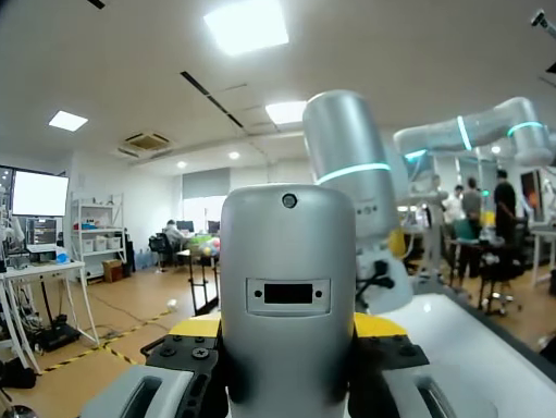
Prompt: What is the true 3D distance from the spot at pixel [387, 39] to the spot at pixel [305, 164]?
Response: about 3.70 meters

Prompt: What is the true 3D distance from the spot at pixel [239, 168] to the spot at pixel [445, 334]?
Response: about 5.45 meters

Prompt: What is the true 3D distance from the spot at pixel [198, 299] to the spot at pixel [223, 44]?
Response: about 2.82 meters

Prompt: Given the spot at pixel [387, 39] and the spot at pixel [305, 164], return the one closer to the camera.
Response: the spot at pixel [387, 39]

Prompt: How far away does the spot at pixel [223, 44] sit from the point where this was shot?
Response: about 1.59 meters

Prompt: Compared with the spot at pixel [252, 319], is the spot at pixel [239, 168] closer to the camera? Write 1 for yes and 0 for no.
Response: 0

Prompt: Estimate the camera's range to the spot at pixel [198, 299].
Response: about 2.63 meters

